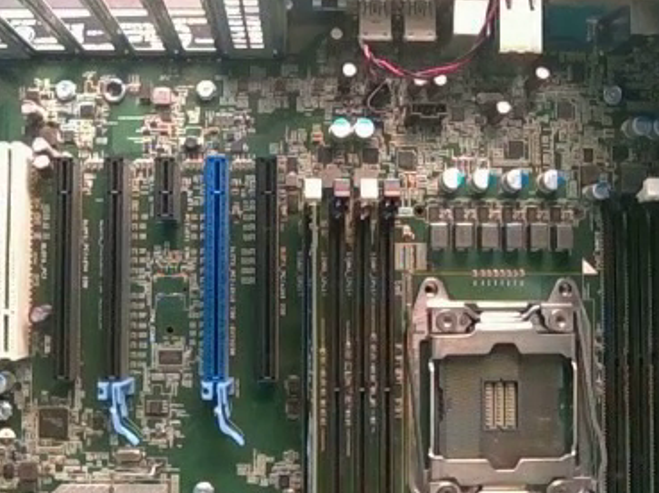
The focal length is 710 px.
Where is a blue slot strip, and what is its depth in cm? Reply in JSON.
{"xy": [215, 293], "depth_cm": 28.4}
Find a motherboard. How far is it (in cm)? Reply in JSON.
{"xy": [325, 292], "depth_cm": 29.2}
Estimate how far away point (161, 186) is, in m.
0.285
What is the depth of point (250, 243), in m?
0.293
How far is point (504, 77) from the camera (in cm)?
29.7
